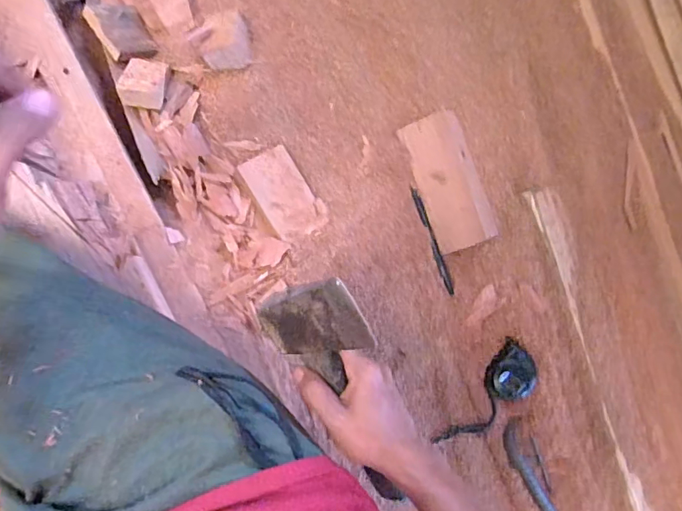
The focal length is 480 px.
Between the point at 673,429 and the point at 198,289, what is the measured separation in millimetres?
729

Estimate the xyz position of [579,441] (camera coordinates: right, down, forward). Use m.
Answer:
(0.328, 0.256, 0.643)

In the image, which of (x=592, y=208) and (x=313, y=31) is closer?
(x=313, y=31)

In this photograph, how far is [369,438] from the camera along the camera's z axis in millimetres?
401

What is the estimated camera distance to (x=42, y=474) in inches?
14.49

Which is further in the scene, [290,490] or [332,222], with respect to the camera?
[332,222]

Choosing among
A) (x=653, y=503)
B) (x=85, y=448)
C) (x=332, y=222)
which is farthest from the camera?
(x=653, y=503)

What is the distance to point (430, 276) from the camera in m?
0.618

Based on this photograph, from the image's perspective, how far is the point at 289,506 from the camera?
0.359m

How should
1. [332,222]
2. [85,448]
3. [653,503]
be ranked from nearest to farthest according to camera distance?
1. [85,448]
2. [332,222]
3. [653,503]

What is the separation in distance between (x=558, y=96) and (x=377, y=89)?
0.928 feet

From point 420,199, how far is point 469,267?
0.110 meters

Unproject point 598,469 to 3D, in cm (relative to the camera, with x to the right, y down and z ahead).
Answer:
(35.7, 29.6, 64.5)

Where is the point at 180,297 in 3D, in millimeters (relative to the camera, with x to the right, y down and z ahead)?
(-184, 49, 569)

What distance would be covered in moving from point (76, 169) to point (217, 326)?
9.38 inches

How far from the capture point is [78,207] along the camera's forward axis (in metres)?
0.530

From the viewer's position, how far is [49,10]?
1.859 feet

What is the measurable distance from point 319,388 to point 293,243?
0.693ft

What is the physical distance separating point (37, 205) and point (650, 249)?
32.75 inches

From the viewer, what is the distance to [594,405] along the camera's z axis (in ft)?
2.076

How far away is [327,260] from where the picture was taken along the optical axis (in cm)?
60.0

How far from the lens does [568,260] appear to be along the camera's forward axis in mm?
662

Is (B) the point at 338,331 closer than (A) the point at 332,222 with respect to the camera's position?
Yes
